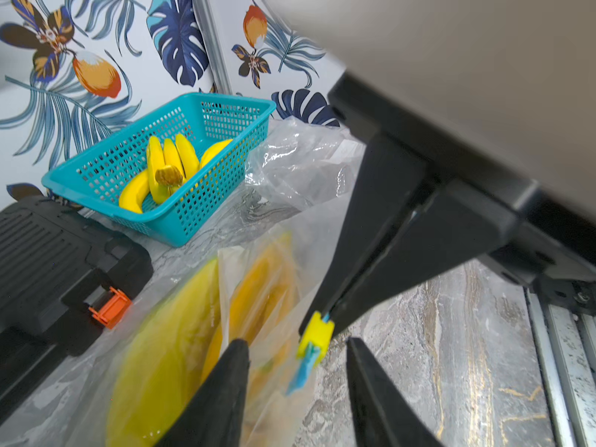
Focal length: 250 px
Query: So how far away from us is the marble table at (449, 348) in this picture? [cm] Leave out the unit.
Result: 28.3
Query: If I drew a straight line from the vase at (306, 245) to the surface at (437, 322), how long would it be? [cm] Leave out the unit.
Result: vase not visible
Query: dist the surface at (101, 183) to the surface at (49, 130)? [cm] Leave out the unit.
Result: 12.0
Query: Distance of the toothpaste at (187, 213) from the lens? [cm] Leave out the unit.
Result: no toothpaste visible
